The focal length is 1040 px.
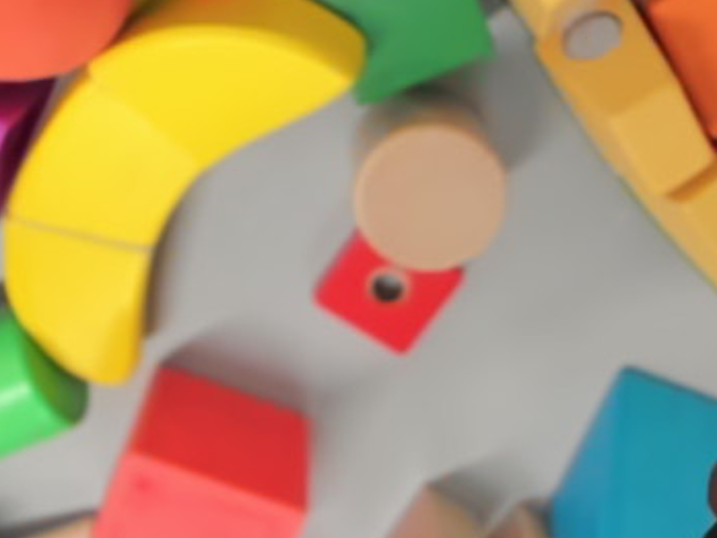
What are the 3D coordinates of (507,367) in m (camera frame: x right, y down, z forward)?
(0.046, 0.031, 0.347)

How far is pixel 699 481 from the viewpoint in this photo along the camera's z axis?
0.337 meters

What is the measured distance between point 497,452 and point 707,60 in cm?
14.0

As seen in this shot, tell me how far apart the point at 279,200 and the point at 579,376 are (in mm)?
109

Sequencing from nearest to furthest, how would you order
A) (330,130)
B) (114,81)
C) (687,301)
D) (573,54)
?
1. (114,81)
2. (573,54)
3. (330,130)
4. (687,301)

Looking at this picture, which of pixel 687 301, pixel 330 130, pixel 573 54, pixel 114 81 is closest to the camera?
pixel 114 81

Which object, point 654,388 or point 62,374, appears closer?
point 62,374

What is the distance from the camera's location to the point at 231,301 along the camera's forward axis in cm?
33.6

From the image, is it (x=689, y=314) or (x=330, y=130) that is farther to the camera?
(x=689, y=314)

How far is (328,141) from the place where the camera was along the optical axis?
1.042 feet

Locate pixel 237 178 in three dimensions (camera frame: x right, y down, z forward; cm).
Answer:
(-3.5, -2.6, 32.1)

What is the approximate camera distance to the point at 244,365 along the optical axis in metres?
0.345

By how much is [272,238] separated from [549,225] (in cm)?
8.2

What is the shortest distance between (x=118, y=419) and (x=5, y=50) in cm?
14.3

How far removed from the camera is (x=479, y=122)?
0.998ft

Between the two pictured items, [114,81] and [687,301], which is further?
[687,301]

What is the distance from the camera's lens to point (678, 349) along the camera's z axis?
0.346 metres

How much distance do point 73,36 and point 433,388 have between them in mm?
162

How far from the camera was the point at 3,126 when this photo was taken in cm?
26.2

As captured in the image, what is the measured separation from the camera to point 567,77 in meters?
0.284

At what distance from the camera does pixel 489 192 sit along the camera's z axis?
0.280 metres

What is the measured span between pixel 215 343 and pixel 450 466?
3.38 inches

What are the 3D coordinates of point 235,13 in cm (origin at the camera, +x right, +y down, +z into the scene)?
(-2.8, -5.8, 25.3)
